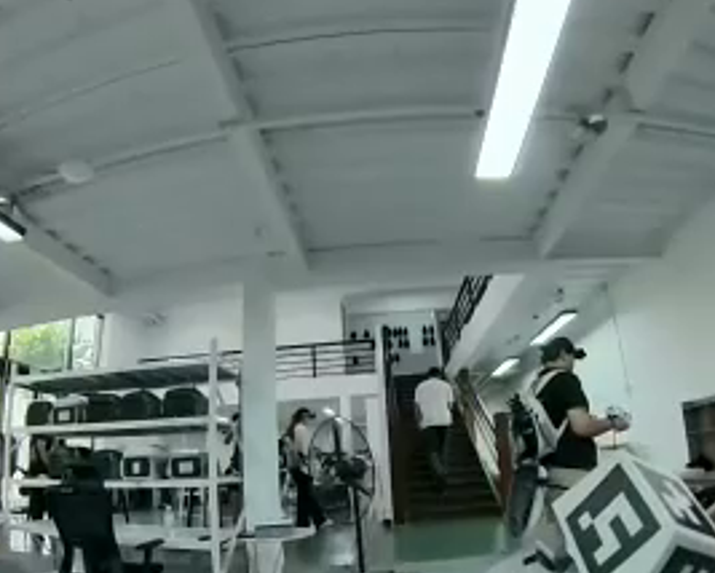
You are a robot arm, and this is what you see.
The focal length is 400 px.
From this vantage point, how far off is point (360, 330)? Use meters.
4.794 meters
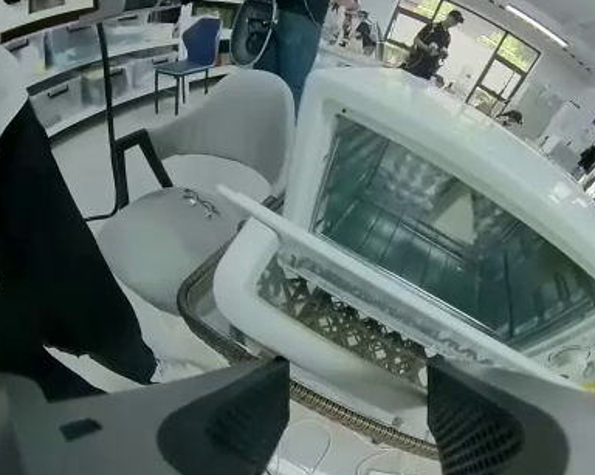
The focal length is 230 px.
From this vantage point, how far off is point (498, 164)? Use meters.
0.115 meters
